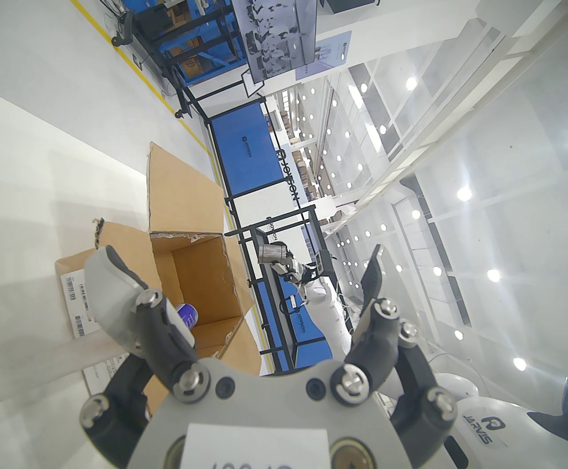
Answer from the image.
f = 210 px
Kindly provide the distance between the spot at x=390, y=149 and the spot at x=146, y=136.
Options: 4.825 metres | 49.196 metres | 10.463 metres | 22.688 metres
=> 4.825 metres
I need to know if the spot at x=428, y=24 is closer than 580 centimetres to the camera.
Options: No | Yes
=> Yes
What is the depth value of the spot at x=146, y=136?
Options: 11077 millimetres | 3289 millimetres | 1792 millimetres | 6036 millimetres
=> 1792 millimetres
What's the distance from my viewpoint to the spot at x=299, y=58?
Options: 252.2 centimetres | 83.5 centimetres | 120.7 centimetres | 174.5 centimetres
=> 252.2 centimetres
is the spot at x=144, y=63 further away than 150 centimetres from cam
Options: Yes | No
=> Yes
